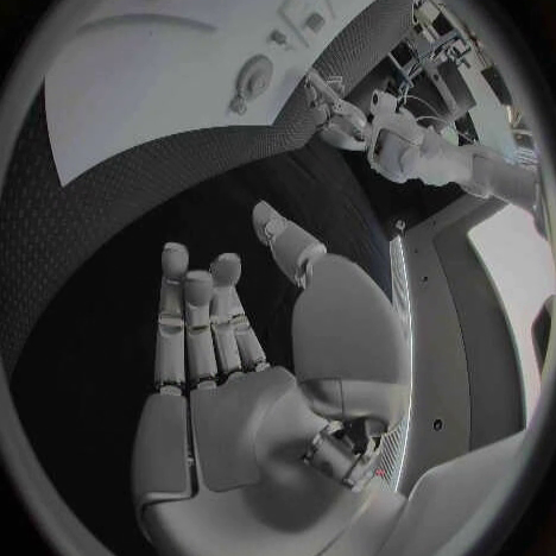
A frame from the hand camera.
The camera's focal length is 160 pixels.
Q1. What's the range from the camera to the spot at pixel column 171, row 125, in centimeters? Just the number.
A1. 13.0

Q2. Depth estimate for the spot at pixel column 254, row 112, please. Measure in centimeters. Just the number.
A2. 23.6

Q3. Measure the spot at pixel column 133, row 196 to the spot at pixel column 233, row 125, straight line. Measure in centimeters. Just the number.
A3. 18.9

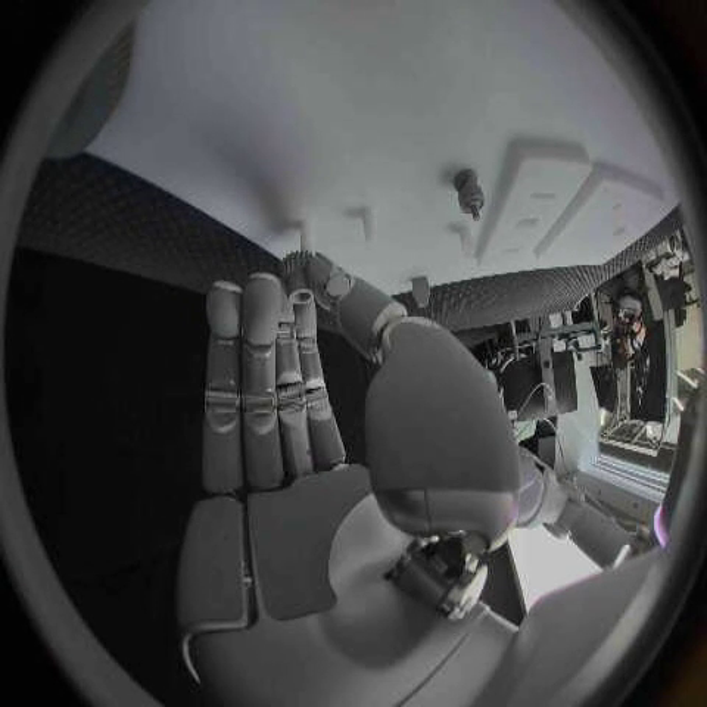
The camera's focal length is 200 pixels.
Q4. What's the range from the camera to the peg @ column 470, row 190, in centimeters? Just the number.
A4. 7.8

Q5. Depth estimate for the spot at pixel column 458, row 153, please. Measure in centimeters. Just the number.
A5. 6.8

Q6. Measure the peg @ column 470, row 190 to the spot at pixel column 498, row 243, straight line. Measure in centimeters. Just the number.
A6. 7.7

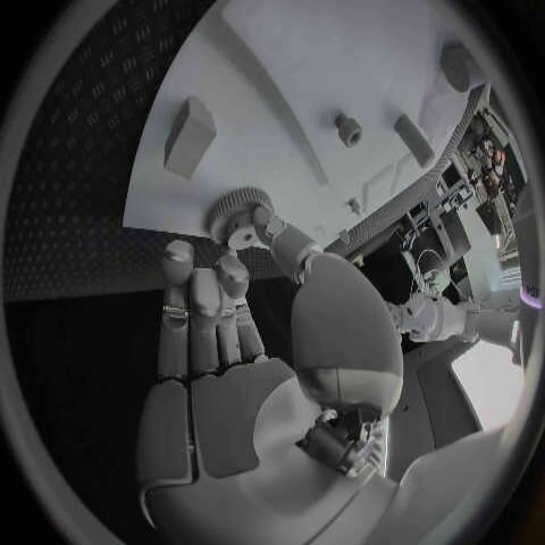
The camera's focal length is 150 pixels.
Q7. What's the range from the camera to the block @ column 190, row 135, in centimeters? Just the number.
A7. 4.1

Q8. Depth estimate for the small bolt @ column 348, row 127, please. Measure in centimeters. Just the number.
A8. 6.4

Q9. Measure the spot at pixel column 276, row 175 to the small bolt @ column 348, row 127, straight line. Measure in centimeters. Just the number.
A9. 6.3

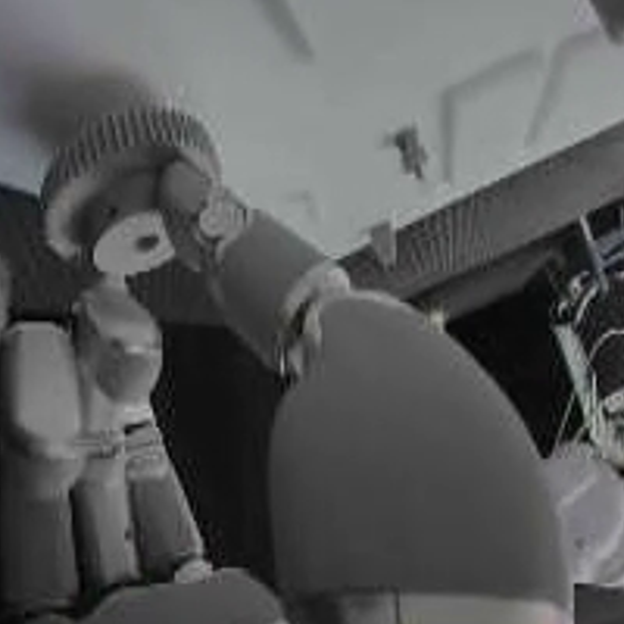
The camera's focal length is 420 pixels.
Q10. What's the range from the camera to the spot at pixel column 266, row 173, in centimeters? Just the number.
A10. 20.4

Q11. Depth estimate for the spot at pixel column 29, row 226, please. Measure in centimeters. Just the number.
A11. 16.0

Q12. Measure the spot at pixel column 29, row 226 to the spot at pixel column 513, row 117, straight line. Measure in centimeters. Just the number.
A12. 25.9

